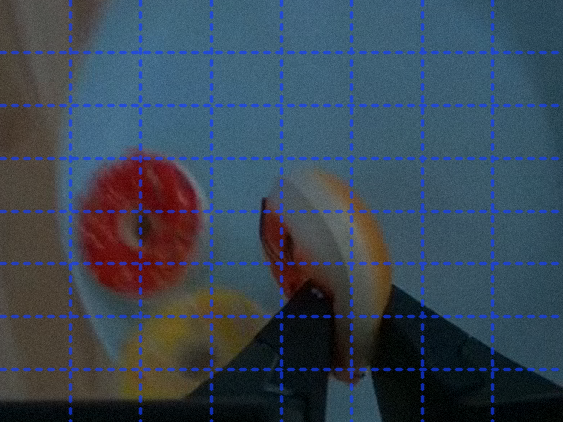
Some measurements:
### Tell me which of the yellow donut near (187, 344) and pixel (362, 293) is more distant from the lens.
The farther one is the yellow donut near (187, 344).

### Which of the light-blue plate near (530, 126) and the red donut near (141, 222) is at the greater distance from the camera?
The red donut is the farther one.

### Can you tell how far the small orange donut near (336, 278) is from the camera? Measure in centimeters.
Around 9.0cm.

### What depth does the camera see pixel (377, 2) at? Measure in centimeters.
That's 14.7cm.

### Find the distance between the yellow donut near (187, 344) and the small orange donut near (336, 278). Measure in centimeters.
roughly 6.8cm

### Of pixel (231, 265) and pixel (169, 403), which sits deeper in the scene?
Pixel (231, 265) sits farther back.

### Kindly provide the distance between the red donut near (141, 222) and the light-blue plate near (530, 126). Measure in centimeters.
~12.2cm

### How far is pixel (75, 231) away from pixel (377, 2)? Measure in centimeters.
They're about 12.6cm apart.

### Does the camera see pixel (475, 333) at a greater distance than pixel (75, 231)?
Nope.

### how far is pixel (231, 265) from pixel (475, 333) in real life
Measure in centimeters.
Looks like 7.9cm.

